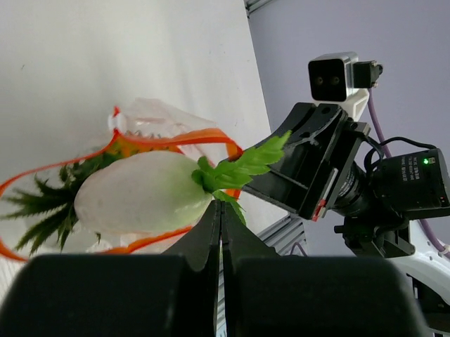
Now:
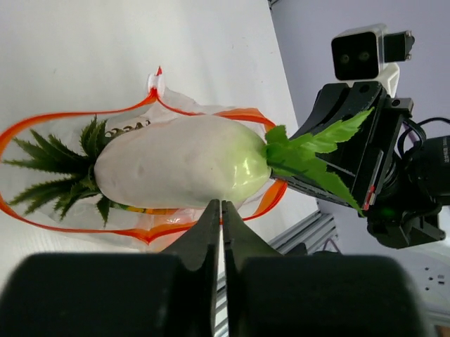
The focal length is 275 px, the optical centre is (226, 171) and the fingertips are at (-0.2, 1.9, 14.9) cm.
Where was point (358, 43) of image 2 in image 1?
[330, 68]
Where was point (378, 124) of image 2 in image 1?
[337, 144]
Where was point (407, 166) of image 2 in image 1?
[370, 182]
